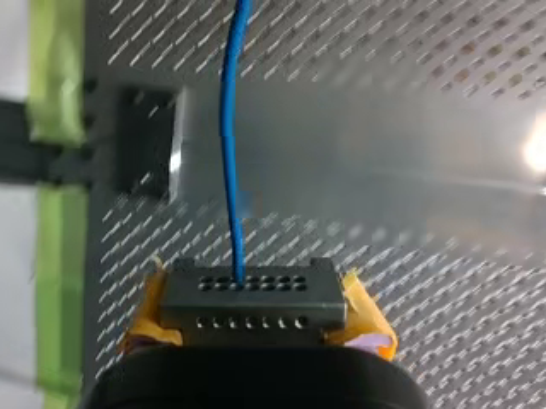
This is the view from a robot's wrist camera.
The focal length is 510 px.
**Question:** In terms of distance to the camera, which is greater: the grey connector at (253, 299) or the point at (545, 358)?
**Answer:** The point at (545, 358).

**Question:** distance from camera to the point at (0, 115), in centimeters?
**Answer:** 47.3 centimeters.

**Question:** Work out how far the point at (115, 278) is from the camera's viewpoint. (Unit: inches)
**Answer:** 19.3 inches.

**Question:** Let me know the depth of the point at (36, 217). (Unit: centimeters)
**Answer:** 48.9 centimeters.

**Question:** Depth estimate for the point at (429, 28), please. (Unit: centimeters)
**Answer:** 41.6 centimeters.

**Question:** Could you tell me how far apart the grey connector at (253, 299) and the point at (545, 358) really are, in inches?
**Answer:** 17.2 inches.

